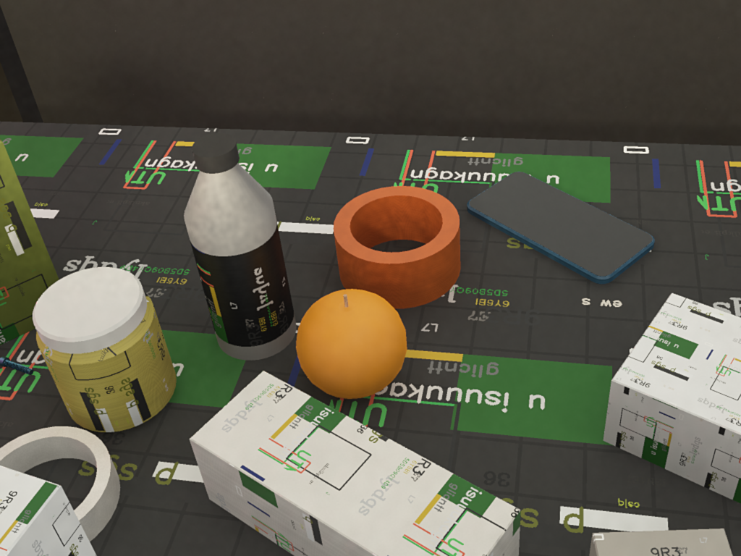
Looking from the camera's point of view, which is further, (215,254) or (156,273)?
(156,273)

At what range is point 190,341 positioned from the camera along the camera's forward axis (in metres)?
0.720

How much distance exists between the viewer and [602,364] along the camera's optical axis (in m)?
0.665

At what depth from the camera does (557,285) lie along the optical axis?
0.734 metres

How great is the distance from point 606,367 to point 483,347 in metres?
0.092

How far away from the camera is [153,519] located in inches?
23.42

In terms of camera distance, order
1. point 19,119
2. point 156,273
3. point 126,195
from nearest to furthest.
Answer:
1. point 156,273
2. point 126,195
3. point 19,119

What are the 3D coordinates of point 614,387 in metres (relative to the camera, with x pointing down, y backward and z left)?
(0.070, -0.575, -0.155)

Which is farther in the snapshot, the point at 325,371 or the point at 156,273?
the point at 156,273

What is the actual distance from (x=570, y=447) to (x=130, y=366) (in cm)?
30.5

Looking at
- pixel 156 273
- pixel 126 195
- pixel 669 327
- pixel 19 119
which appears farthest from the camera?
pixel 19 119

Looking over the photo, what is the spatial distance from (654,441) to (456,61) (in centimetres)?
70.2

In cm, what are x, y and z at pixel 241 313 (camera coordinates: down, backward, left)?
(2.6, -66.6, 9.5)

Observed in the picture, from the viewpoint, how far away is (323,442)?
1.802 feet

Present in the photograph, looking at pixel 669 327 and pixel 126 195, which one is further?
pixel 126 195

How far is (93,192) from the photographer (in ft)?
2.928

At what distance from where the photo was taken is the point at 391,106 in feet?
4.025

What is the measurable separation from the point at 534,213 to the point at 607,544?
370 mm

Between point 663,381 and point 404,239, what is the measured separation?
293 mm

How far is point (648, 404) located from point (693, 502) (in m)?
0.070

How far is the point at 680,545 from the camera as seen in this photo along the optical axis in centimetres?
48.2

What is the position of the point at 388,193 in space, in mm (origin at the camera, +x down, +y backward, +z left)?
(-72, -768, -15)

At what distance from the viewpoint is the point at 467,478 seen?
599 mm
